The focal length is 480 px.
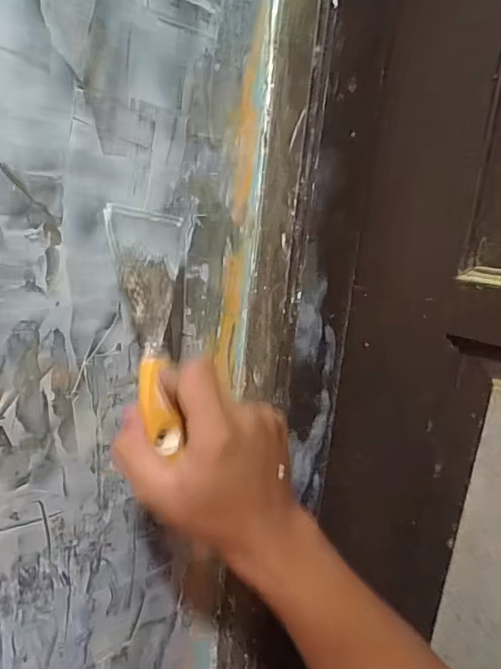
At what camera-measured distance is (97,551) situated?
384mm

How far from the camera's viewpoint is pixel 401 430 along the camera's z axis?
43.7 centimetres

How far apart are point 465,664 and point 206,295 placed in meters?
0.379

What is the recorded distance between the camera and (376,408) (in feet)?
1.495

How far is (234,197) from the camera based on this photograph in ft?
1.289

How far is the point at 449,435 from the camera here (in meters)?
0.400

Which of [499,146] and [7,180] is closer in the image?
[7,180]

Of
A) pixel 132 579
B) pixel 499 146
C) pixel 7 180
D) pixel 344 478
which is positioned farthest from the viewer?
pixel 344 478

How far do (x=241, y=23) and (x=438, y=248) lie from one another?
23.3 centimetres

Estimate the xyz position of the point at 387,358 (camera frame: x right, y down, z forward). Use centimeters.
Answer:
(12.7, 2.2, 44.1)

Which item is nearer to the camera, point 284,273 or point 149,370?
point 149,370

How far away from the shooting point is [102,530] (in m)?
0.383

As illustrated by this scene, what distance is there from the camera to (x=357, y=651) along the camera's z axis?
290mm

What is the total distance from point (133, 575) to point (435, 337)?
0.329m

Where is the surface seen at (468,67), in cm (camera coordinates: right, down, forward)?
(16.8, -20.6, 36.9)

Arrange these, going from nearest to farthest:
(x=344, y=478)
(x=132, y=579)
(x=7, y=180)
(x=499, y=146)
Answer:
(x=7, y=180), (x=499, y=146), (x=132, y=579), (x=344, y=478)

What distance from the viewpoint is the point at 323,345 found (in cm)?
44.2

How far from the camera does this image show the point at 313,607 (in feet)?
0.950

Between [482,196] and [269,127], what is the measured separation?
0.177m

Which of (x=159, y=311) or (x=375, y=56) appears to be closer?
(x=159, y=311)

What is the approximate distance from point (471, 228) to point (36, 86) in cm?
31.9

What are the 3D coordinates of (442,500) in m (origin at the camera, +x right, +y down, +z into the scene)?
(0.165, 0.143, 0.412)

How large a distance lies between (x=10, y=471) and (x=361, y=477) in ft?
1.031
